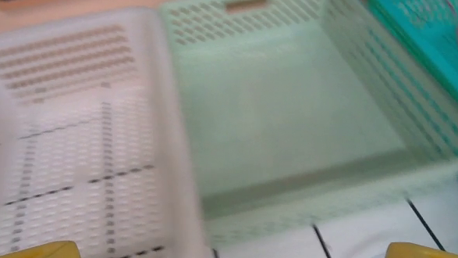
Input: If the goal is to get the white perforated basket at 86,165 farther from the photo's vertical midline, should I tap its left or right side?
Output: right
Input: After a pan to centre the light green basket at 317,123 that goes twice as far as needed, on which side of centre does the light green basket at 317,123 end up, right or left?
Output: left
